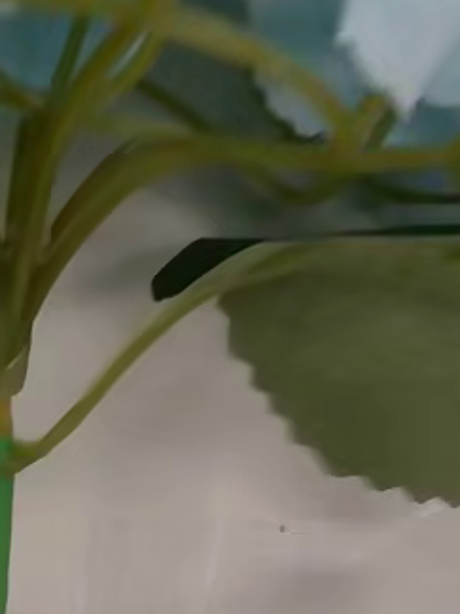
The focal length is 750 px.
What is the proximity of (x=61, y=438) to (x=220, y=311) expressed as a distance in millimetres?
33

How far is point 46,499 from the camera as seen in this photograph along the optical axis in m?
0.121

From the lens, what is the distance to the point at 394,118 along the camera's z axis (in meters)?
0.101

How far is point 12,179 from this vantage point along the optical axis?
0.098 metres

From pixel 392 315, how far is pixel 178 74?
0.050 m

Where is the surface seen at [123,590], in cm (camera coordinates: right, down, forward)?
(-1.8, 4.8, 12.7)

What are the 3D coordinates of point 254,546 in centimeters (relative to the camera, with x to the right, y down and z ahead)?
(0.4, 4.0, 12.8)

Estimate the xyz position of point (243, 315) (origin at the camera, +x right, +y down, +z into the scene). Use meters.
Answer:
(0.002, 0.001, 0.116)

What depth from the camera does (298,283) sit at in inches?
4.51

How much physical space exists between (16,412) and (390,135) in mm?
69

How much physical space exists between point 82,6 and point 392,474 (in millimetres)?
87

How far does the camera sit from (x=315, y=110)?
0.326 ft

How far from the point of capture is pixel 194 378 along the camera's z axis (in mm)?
118

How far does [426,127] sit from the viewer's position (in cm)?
10.2

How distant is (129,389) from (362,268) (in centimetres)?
4.0

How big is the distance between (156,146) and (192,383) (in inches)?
1.53

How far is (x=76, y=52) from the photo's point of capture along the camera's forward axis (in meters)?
0.092

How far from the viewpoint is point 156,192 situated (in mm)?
107
